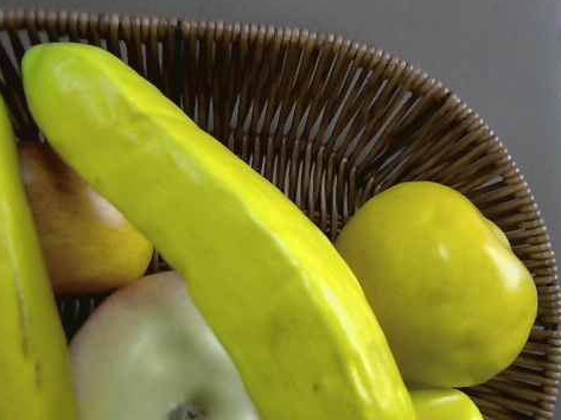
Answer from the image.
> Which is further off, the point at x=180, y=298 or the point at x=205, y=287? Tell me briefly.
It's the point at x=180, y=298.
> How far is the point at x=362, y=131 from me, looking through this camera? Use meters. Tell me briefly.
Its depth is about 0.236 m.
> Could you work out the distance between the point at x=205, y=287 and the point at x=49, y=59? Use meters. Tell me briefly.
About 0.068 m.
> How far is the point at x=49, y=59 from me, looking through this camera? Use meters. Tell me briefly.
It's roughly 0.134 m from the lens.
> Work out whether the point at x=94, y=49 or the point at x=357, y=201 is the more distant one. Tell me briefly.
The point at x=357, y=201, I'd say.
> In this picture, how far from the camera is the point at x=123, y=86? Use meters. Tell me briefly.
The depth is 0.128 m.
